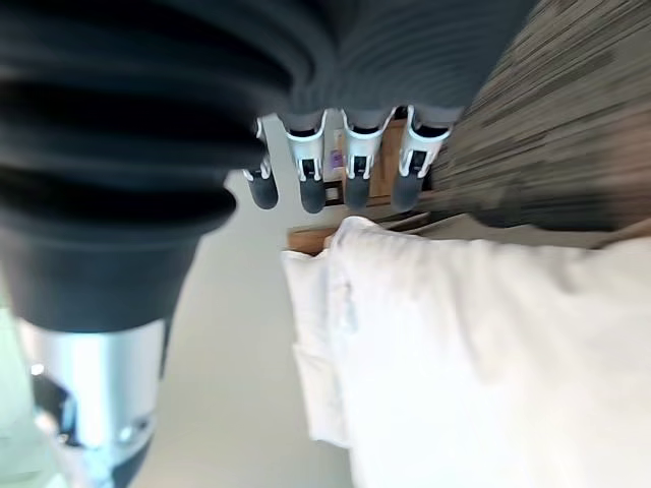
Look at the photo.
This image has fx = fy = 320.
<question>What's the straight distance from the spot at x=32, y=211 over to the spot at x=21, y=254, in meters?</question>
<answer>roughly 0.022 m</answer>
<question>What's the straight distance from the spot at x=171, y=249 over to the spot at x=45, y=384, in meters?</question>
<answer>roughly 0.085 m</answer>
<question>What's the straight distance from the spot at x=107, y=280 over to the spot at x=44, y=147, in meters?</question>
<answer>roughly 0.067 m</answer>
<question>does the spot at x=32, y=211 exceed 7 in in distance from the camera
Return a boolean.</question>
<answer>False</answer>
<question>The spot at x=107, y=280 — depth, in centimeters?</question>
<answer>11.9 cm from the camera.</answer>
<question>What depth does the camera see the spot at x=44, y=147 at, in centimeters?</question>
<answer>6.3 cm from the camera.</answer>
